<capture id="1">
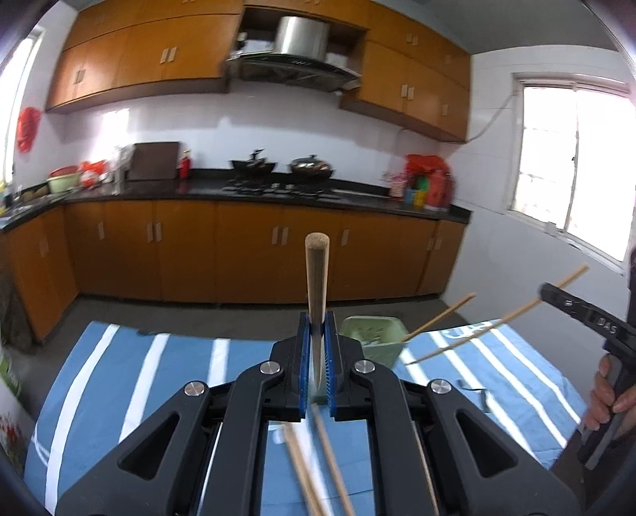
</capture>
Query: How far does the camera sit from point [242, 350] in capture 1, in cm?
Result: 44 centimetres.
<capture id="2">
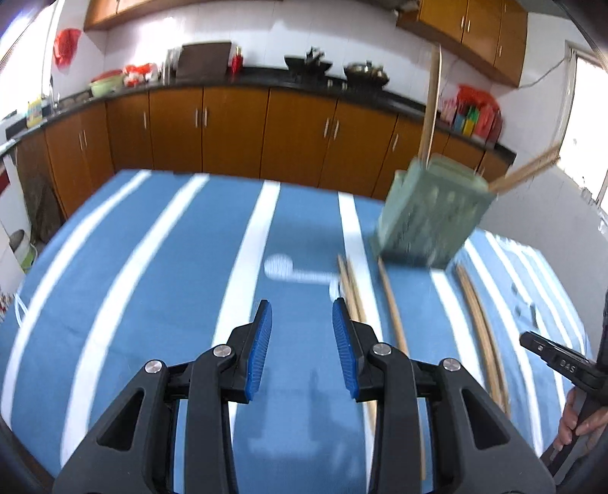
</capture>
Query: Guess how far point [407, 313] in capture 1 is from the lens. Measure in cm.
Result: 182 centimetres.
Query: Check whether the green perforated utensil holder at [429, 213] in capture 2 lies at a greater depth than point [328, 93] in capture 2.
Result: No.
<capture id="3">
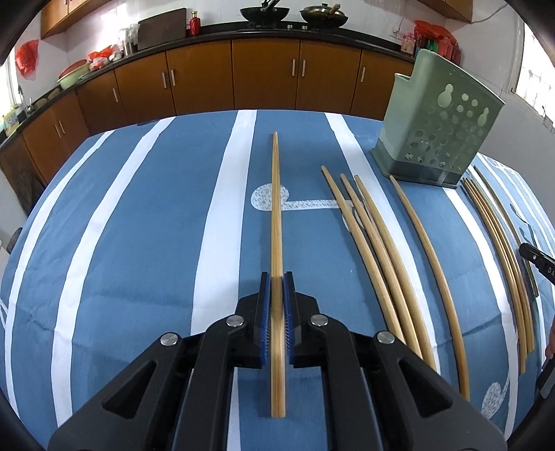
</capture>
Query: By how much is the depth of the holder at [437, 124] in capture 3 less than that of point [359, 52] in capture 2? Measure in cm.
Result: 113 centimetres.
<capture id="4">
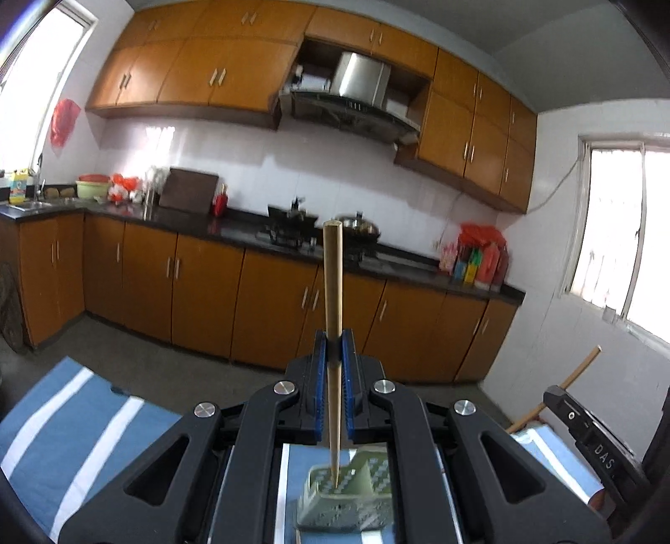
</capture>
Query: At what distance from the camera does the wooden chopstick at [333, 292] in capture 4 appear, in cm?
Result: 10 centimetres.
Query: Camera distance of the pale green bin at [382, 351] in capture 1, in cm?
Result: 32 centimetres.
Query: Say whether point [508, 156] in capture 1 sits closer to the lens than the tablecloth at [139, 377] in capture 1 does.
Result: No.
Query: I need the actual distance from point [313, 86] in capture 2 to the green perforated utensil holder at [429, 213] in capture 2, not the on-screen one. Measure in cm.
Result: 119 centimetres.
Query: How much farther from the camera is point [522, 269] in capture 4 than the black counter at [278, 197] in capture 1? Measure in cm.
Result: 29 centimetres.
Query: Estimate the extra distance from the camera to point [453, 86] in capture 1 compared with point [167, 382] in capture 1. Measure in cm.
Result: 116 centimetres.
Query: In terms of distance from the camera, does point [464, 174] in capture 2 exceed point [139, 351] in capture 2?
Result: Yes.
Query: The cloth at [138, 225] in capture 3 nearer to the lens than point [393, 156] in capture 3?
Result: Yes.
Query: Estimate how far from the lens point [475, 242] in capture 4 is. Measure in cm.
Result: 180 centimetres.
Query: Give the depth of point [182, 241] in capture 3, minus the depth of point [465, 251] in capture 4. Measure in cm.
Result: -174 centimetres.
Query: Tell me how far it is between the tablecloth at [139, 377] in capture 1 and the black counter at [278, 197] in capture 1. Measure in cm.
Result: 117 centimetres.
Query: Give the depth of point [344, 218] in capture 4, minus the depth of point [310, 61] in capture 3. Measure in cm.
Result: 55 centimetres.
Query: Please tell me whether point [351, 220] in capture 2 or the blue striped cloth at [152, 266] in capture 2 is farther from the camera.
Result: Point [351, 220] in capture 2.
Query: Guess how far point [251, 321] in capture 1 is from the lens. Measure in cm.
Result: 146 centimetres.
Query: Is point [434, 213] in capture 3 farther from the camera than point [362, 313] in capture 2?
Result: No.
